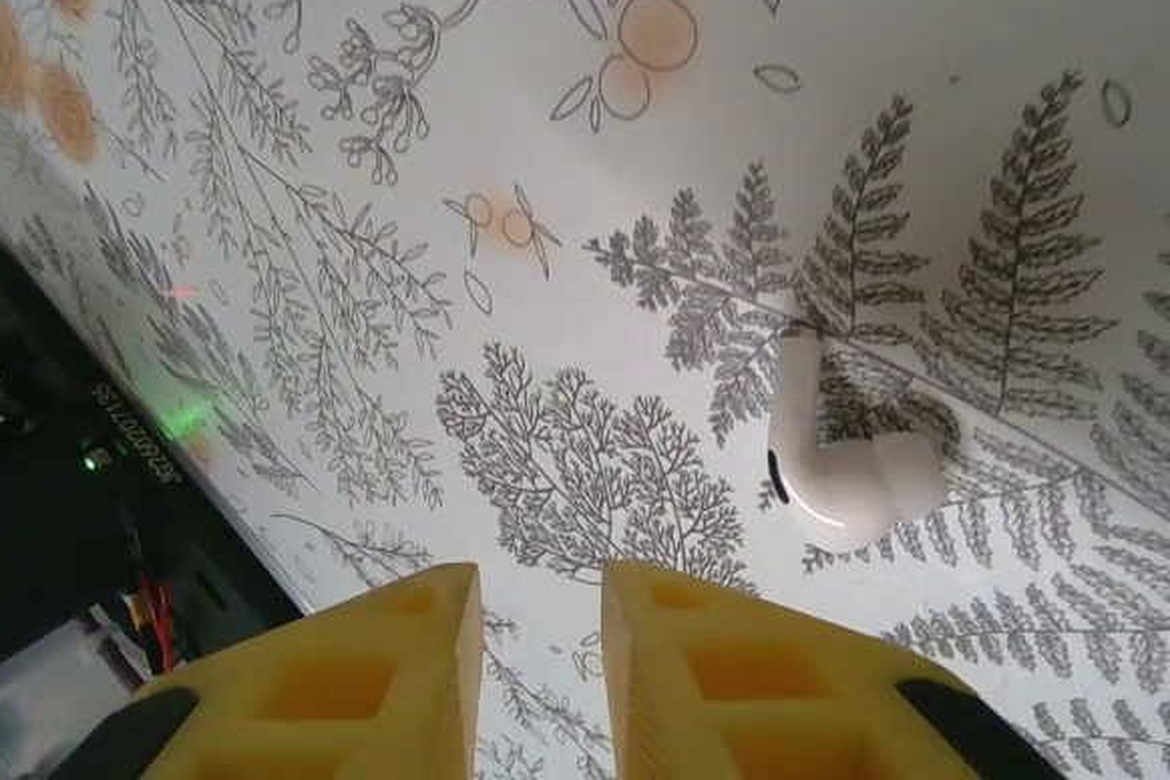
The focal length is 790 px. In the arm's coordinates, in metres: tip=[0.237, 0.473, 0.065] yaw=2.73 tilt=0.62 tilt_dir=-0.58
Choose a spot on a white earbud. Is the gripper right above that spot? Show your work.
White earbud: at (851, 489)
Where the gripper would land: (712, 422)
Gap right in the picture: about 0.026 m
Gap up in the picture: about 0.001 m
Picture right, in the arm's axes = (cos(yaw), sin(yaw)) = (cos(2.73), sin(2.73)) = (-0.916, 0.400)
Picture up, in the arm's axes = (-sin(yaw), cos(yaw)) = (-0.400, -0.916)
Move = gap right * picture right + gap up * picture up = 0.026 * (-0.916, 0.400) + 0.001 * (-0.400, -0.916) = (-0.024, 0.009) m
Target = tip + move = (0.237, 0.473) + (-0.024, 0.009) = (0.213, 0.482) m
Length of the move = sqrt((-0.024)^2 + 0.009^2) = 0.026 m
Lined up (within 0.02 m)? 0.026 >= 0.02, so no
